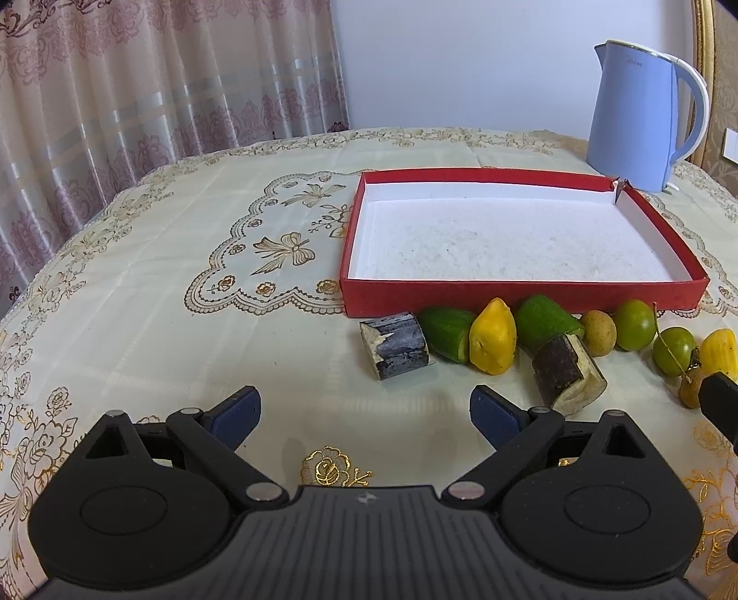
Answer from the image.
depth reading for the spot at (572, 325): 0.176 m
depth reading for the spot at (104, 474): 0.053 m
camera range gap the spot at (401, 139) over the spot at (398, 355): 0.360 m
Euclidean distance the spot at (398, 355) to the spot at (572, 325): 0.105 m
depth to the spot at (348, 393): 0.194 m
